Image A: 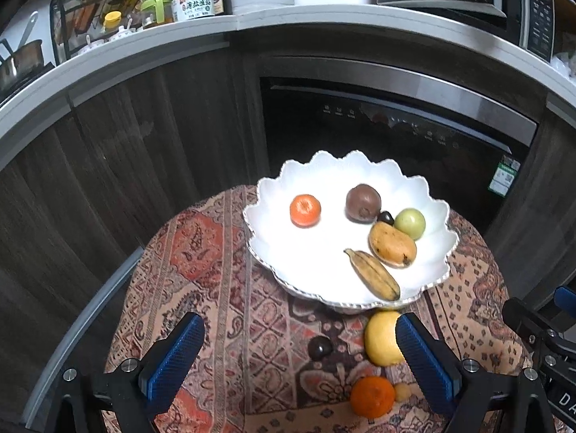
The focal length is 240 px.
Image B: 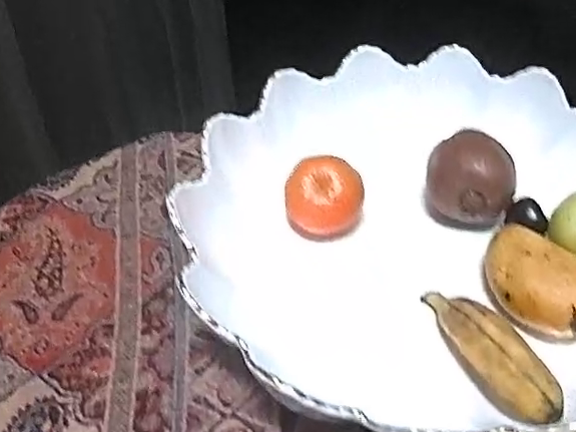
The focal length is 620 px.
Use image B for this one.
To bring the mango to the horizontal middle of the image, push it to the left.
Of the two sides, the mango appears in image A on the right.
